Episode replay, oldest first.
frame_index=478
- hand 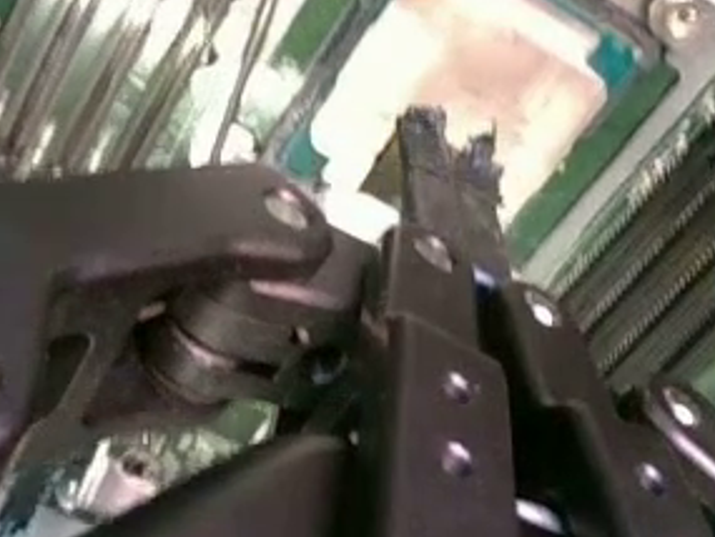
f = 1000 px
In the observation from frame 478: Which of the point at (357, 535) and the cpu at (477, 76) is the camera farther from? The cpu at (477, 76).
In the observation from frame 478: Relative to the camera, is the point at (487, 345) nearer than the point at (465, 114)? Yep.
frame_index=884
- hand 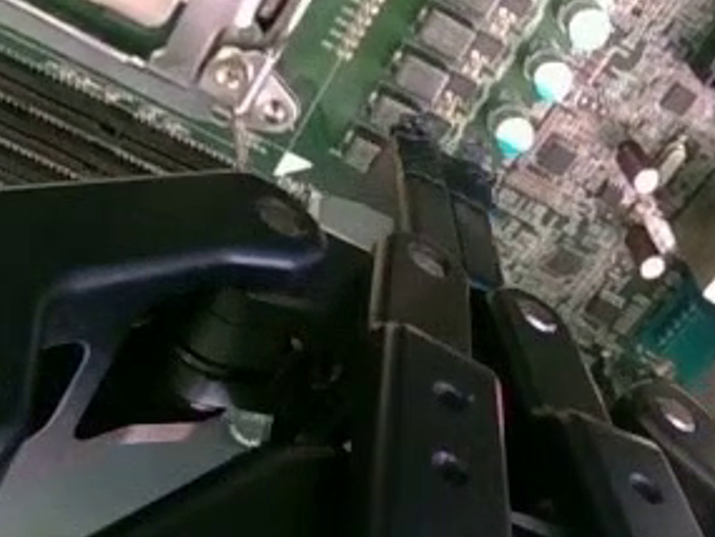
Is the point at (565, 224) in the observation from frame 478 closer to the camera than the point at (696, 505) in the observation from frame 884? Nope.
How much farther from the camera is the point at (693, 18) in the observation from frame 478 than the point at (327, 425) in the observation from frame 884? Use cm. 7.0cm.
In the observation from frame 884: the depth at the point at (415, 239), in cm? About 12.4cm.
